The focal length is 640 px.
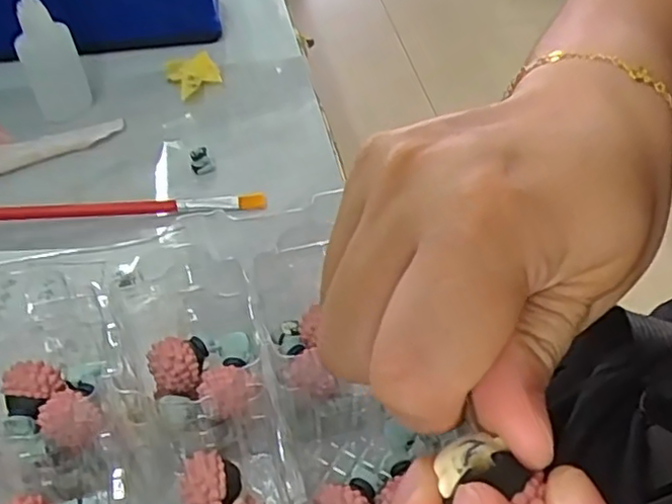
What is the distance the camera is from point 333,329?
13.6 cm

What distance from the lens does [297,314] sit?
24.9 cm

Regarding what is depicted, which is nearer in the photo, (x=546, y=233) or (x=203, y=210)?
(x=546, y=233)

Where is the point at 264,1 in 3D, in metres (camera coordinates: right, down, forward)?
(-0.070, -0.246, 0.623)

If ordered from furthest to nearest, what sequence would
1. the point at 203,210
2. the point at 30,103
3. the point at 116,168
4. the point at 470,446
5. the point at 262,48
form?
1. the point at 262,48
2. the point at 30,103
3. the point at 116,168
4. the point at 203,210
5. the point at 470,446

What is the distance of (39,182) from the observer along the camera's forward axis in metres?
0.345

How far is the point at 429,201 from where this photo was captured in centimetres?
12.5

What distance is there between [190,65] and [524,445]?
36.6 cm

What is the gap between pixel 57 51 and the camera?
1.233ft

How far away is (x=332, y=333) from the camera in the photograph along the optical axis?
0.136 m

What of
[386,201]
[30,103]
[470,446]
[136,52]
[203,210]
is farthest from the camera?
[136,52]

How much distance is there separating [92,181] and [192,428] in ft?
0.628

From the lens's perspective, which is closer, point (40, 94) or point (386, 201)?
point (386, 201)

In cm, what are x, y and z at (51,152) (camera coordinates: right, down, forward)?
(-16.3, -5.7, 36.3)

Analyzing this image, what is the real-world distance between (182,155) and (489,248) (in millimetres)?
275

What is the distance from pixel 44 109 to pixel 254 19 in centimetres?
30.5

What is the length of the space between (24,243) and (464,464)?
0.883 feet

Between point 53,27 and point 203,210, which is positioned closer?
point 203,210

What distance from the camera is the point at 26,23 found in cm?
35.4

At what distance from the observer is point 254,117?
39.2 cm

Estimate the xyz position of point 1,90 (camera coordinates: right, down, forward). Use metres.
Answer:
(-0.215, -0.104, 0.409)

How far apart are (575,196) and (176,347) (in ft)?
0.488

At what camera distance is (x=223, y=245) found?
32.1 centimetres
